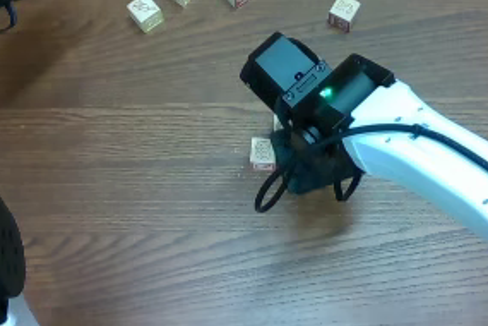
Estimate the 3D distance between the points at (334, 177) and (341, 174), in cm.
0.8
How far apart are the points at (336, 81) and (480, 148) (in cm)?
14.0
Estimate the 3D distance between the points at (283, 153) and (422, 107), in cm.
24.1
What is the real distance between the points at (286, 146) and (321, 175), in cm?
4.5
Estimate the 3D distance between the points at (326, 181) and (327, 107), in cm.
19.0
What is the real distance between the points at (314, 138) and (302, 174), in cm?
17.2
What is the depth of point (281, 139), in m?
0.79
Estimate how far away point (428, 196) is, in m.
0.56
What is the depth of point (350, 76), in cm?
61.8
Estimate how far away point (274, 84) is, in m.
0.69
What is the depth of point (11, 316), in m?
0.55
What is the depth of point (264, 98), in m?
0.70
